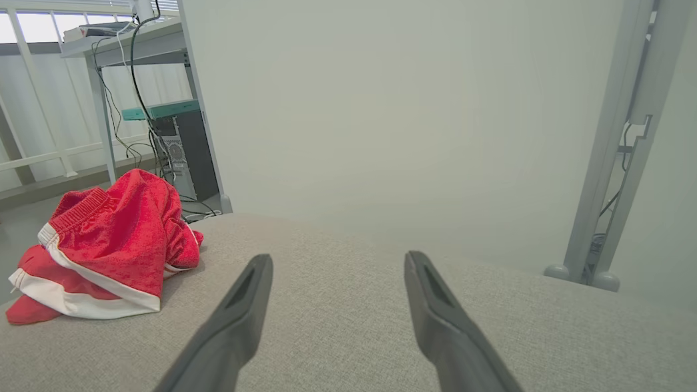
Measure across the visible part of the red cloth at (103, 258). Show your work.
Real span ≈ 13.4 cm
Edge pixels: (99, 188), (107, 318)
Span in the image = √((107 − 99)² + (318 − 188)²) = 130 px
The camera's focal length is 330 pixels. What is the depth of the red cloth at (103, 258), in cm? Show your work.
Depth = focal length × real span / span in the image = 330 × 13.4 / 130 = 34.0 cm
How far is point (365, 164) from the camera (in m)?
0.72
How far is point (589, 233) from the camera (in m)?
0.54
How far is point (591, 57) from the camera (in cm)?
45.0
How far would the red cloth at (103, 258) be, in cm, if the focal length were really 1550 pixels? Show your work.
Depth = focal length × real span / span in the image = 1550 × 13.4 / 130 = 159.8 cm
